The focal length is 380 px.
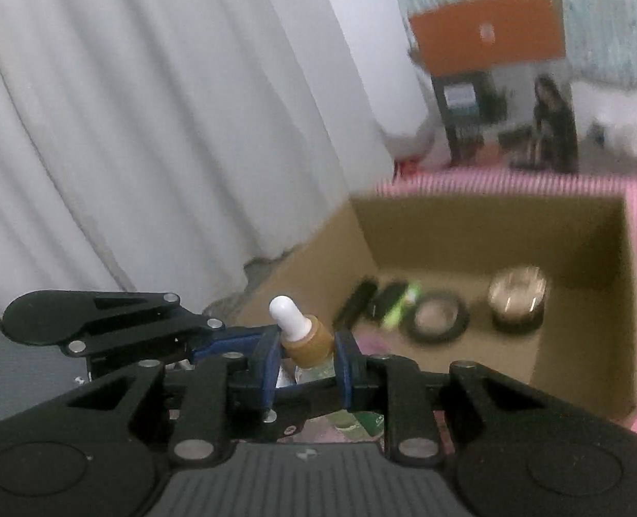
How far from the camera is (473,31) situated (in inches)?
35.21

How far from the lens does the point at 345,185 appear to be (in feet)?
5.560

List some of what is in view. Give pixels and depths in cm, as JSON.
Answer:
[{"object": "open cardboard box", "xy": [583, 359], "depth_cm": 26.9}, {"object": "black-rimmed round compact", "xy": [439, 319], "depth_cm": 38.2}, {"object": "bottle", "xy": [305, 344], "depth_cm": 14.7}, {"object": "round metal tin", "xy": [518, 300], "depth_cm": 31.6}]

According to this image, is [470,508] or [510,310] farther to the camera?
[510,310]

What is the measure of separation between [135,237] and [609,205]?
1192mm

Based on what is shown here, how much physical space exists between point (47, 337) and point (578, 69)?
1863mm

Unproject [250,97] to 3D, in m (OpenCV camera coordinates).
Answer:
(-0.244, -0.586, 1.303)

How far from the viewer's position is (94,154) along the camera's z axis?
0.976 m

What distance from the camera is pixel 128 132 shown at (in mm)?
1046

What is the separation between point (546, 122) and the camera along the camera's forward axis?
38.11 inches

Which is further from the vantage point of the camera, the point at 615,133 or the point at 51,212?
the point at 615,133

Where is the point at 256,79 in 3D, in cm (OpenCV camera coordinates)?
(-22.5, -65.8, 130.3)

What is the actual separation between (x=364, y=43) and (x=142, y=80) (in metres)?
0.847

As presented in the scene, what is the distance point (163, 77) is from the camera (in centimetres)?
108.6

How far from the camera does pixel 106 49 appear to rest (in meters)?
0.922

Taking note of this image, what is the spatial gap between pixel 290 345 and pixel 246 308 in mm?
205

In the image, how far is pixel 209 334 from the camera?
185 mm
